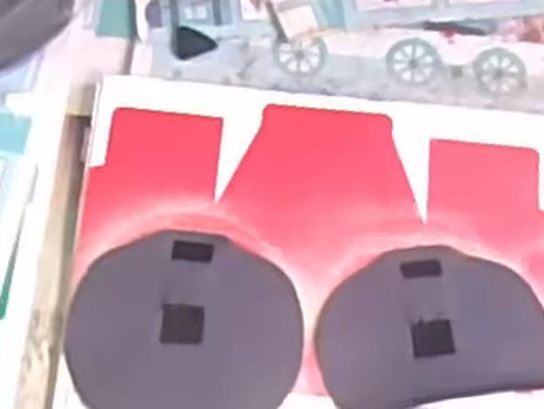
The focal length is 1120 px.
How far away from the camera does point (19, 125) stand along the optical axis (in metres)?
0.798

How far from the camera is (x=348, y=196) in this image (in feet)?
2.562

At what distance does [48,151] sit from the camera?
78.9cm

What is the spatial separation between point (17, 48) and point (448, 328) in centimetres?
36.7

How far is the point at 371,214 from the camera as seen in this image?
777mm

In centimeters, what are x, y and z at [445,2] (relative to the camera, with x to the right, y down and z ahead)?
(13.3, -15.5, 86.3)

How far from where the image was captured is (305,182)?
78.3 cm

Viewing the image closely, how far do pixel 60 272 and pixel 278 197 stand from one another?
157 mm

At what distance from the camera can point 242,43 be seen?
33.09 inches

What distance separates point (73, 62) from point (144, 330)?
8.50 inches

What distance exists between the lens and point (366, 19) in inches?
33.68

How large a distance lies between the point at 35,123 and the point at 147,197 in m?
0.102

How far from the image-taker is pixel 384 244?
29.94 inches

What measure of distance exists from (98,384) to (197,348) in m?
0.068

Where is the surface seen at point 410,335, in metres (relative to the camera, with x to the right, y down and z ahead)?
(0.092, 0.086, 0.735)

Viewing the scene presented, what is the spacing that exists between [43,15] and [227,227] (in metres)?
0.200

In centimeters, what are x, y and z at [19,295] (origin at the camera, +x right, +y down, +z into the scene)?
(-16.9, 6.1, 74.5)

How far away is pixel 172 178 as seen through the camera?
778 mm
